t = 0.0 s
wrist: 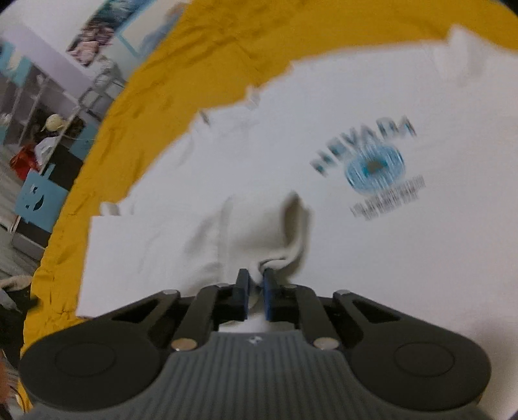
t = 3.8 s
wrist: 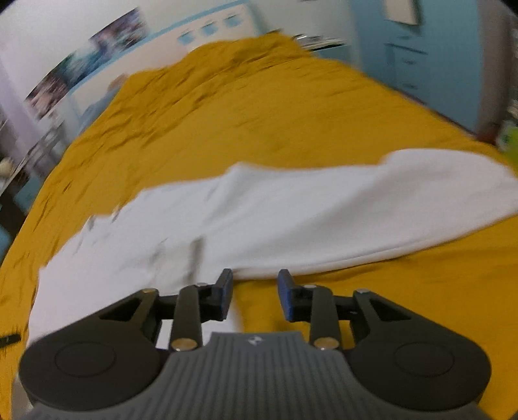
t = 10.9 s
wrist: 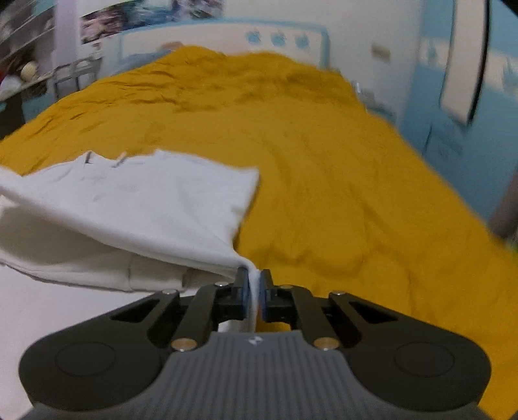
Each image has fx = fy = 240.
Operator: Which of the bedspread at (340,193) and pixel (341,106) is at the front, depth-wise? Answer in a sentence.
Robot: I'd say the bedspread at (340,193).
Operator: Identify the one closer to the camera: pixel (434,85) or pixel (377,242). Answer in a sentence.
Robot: Pretty sure it's pixel (377,242).
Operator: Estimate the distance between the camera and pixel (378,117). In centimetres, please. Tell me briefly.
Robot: 79.0 centimeters.
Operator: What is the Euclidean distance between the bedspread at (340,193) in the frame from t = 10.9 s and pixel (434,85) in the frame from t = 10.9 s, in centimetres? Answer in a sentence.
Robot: I'd say 164.6 centimeters.
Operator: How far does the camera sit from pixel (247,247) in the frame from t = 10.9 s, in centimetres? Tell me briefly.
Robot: Maybe 22.1 centimeters.
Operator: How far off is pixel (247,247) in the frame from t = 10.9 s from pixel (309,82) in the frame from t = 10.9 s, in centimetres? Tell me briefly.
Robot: Close to 112.3 centimeters.
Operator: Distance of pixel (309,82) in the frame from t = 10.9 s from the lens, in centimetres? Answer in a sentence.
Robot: It's about 104.8 centimeters away.
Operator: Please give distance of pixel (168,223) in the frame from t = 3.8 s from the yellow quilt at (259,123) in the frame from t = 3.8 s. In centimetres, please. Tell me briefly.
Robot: Around 28.8 centimeters, point to point.
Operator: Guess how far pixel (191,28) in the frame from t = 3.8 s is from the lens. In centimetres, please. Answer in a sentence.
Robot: I'd estimate 123.8 centimeters.
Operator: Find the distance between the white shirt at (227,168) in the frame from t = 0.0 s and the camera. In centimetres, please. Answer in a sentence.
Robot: That's 25.5 centimeters.
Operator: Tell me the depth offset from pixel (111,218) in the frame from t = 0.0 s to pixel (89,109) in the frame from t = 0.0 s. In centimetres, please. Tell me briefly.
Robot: 105.1 centimeters behind.
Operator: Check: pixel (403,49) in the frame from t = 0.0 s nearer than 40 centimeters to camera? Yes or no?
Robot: yes
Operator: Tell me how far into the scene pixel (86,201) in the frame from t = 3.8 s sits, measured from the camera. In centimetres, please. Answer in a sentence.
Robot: Pixel (86,201) in the frame from t = 3.8 s sits about 60.3 centimeters away.
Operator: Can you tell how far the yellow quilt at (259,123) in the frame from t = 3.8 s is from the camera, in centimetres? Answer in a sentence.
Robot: It's about 49.1 centimeters away.
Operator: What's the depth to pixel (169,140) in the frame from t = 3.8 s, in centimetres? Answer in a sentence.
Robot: It's roughly 62.4 centimeters from the lens.
